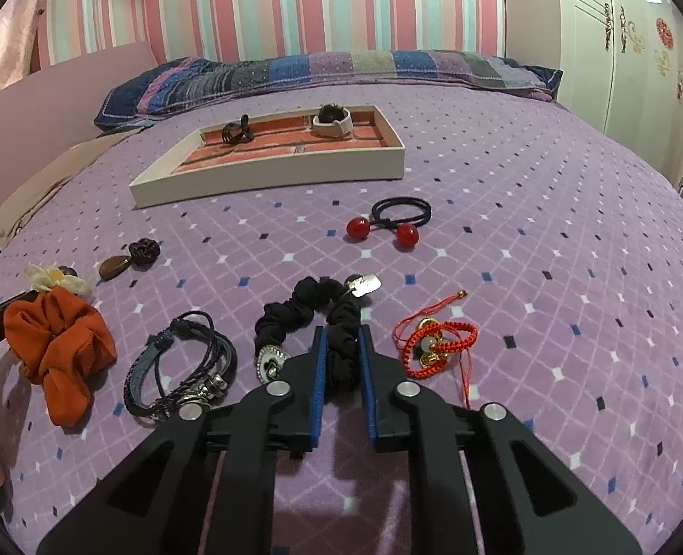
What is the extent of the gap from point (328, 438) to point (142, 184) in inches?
13.22

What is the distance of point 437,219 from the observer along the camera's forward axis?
221 mm

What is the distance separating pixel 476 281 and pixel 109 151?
106.6 centimetres

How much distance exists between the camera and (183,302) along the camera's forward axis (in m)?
0.17

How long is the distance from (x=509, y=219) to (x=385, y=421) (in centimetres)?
22.6

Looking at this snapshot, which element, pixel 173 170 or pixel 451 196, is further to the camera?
pixel 173 170

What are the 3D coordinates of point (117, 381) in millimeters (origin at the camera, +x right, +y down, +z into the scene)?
(-136, 66, 124)

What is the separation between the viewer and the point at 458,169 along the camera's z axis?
0.980 feet

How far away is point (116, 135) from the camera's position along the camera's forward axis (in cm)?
74.3

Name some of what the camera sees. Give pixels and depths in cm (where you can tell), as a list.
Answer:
- red cord bracelet [435,345]
- black hair tie [234,133]
- brown pendant [116,266]: 19.5 cm
- dark leather bracelet [177,371]
- white band [335,127]
- black scrunchie [311,294]: 14.9 cm

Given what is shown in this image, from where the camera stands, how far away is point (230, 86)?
0.88 metres

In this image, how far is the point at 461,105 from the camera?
57.5 cm

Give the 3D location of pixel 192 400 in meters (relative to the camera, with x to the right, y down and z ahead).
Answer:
(-0.068, 0.057, 0.109)

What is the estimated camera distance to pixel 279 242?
0.21 m

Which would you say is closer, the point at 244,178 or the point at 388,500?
the point at 388,500

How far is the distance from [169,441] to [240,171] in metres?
0.27

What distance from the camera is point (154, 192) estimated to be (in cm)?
27.6

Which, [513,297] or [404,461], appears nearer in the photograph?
[404,461]
